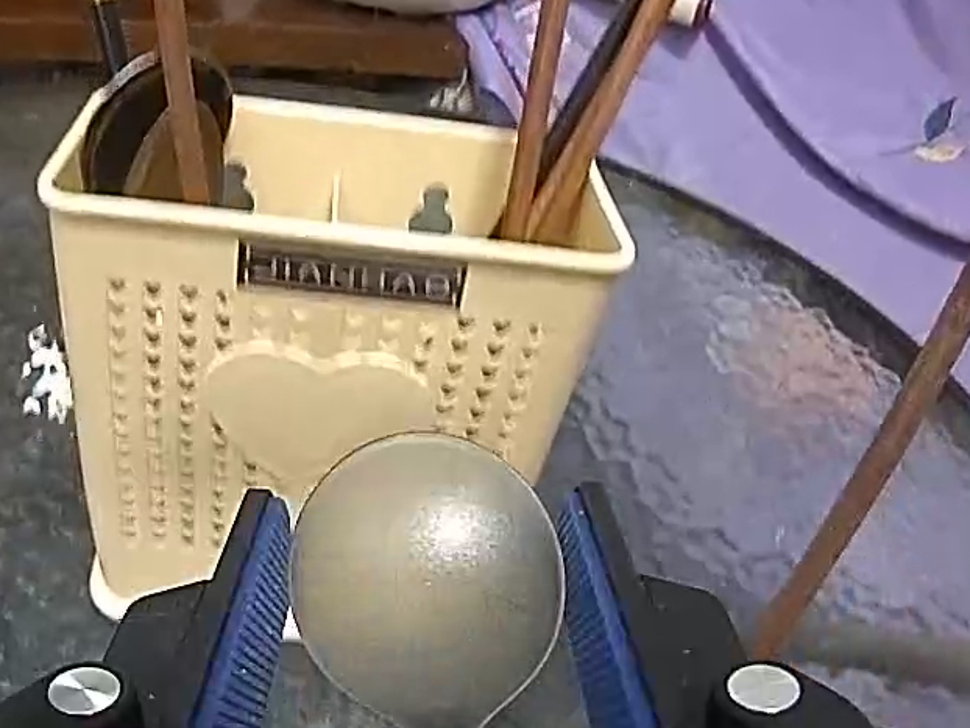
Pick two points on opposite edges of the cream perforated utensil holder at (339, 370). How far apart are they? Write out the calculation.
True size ≈ 13.8 cm
Edge pixels: (66, 359), (612, 284)
Size in the image = √((612 − 66)² + (359 − 284)²) = 551 px
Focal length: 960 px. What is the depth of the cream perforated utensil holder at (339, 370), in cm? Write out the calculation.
Depth = focal length × true size / size in the image = 960 × 13.8 / 551 = 24.0 cm
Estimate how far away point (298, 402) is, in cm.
24.1
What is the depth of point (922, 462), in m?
0.435
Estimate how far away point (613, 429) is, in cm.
42.4
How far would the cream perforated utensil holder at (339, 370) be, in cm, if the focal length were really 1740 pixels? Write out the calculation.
Depth = focal length × true size / size in the image = 1740 × 13.8 / 551 = 43.6 cm
